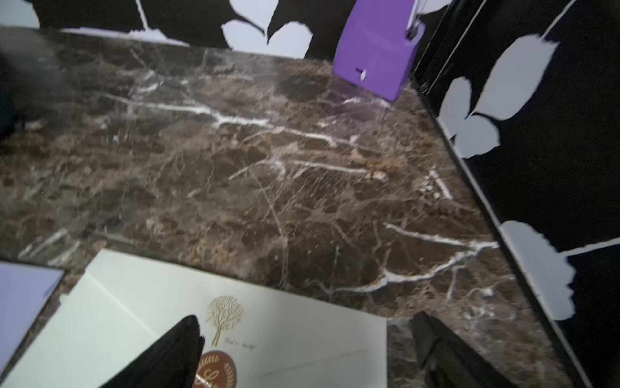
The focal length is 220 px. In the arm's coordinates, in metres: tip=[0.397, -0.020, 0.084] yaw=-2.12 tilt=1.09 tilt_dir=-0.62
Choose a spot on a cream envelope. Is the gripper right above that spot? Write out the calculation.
Cream envelope: pixel (294, 341)
Where the gripper would land: (294, 339)
Offset right in the image ≈ 0.000 m
Offset up in the image ≈ -0.001 m
Image right, in the arm's axes = (cos(yaw), sin(yaw)) = (cos(-2.12), sin(-2.12)) = (-0.522, -0.853)
Image up, in the arm's axes = (-sin(yaw), cos(yaw)) = (0.853, -0.522)
Move = offset right × image right + offset up × image up = 0.000 × (-0.522, -0.853) + (-0.001) × (0.853, -0.522) = (-0.001, 0.001) m
Target = tip + move = (0.397, -0.020) + (-0.001, 0.001) = (0.396, -0.019) m
Distance to move = √((-0.001)² + 0.001²) = 0.001 m
Lined up (within 0.02 m)? 0.001 < 0.02, so yes
